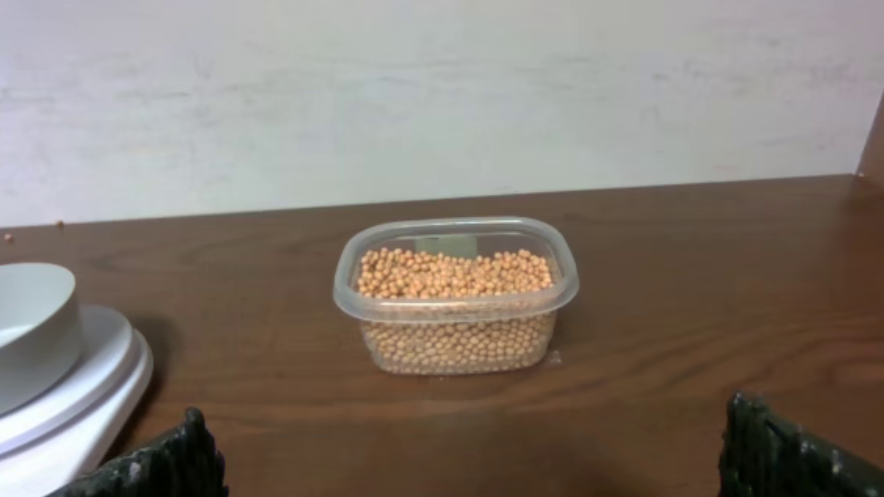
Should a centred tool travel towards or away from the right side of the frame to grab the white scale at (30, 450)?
away from
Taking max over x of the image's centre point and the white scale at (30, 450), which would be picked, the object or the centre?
the centre
